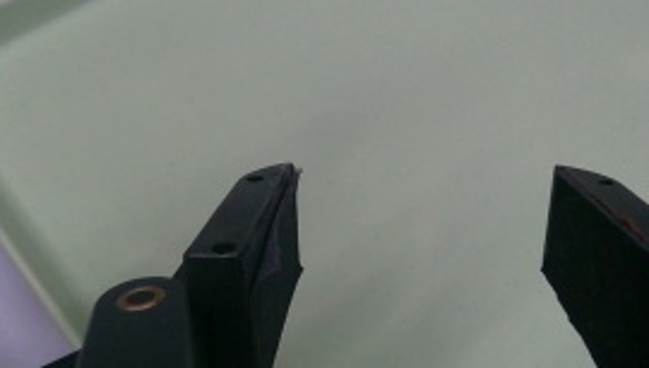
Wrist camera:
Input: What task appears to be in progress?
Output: No specific task is evident, as the open gripper is merely positioned over an empty pale surface.
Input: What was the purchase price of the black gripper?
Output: The purchase price of the gripper cannot be determined from the photo.
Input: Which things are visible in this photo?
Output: Black gripper fingers, a pale surface with a raised edge, and a purple area.
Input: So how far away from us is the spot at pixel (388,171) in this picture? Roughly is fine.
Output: Close to 0.24 metres.
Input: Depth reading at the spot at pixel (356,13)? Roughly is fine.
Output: 0.26 metres, roughly.
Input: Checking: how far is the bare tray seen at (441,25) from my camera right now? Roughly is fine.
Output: Roughly 0.27 metres from the viewpoint.
